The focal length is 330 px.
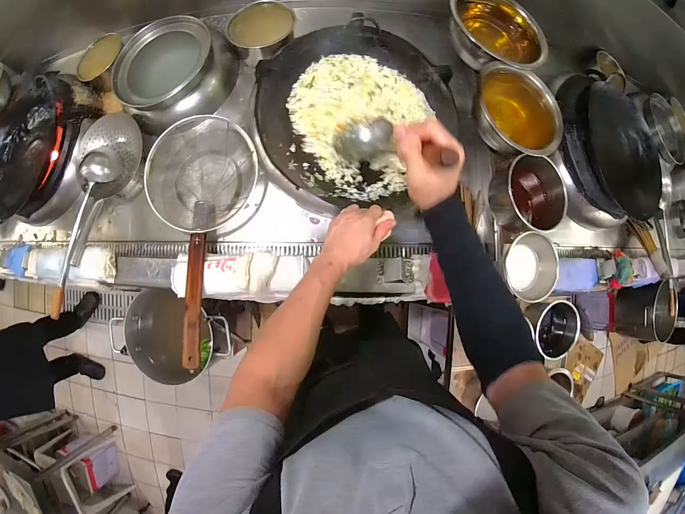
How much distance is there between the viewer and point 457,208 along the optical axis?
1.363 ft

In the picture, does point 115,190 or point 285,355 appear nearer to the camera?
point 285,355

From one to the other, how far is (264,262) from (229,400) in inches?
14.71

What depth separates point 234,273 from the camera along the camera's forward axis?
702 mm

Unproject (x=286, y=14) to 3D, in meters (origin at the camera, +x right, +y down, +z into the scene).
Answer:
(-0.145, -0.662, 0.713)

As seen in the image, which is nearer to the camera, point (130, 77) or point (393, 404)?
point (393, 404)

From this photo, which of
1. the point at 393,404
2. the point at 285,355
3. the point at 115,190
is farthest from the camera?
the point at 115,190

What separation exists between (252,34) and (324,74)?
26.1cm

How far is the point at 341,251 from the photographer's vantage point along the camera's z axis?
56.0cm

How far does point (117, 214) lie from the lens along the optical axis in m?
0.803

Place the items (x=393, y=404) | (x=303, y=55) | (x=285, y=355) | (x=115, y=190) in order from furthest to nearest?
1. (x=115, y=190)
2. (x=303, y=55)
3. (x=285, y=355)
4. (x=393, y=404)

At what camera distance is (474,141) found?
864 mm

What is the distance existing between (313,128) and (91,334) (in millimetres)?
1666

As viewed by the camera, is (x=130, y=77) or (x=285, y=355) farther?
(x=130, y=77)

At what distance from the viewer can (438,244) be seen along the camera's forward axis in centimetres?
44.0

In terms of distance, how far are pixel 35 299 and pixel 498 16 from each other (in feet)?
8.822

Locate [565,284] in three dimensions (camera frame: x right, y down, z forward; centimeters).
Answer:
(64.6, 8.3, 79.3)

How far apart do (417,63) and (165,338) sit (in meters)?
1.102

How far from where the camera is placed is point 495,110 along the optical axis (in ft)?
2.446

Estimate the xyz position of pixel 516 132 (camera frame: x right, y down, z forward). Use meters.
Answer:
(0.486, -0.338, 0.775)

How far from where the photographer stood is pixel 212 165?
82.6cm

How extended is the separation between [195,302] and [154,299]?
46.8cm

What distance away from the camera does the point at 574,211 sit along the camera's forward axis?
866 millimetres
